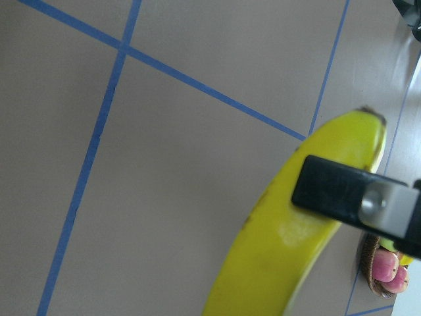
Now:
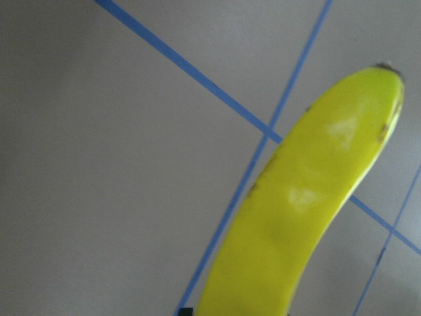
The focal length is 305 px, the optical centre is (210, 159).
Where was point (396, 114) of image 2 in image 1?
moved
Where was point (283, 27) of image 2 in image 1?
out of view
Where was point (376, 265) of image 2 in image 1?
hidden
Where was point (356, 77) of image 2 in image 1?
moved
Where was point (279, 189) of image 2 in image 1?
moved
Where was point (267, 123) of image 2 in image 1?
[120, 38]
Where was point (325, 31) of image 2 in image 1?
out of view
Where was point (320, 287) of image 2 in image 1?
[237, 210]
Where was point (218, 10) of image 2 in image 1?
out of view
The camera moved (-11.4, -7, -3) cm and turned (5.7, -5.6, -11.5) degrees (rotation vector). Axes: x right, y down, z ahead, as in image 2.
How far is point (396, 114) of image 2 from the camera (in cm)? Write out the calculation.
Match in image 1: it moved, so can't triangulate
Depth by eye ~ 12.5 cm
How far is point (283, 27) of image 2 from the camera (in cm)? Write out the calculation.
Match in image 1: out of view, so can't triangulate
Depth by eye ~ 36.7 cm
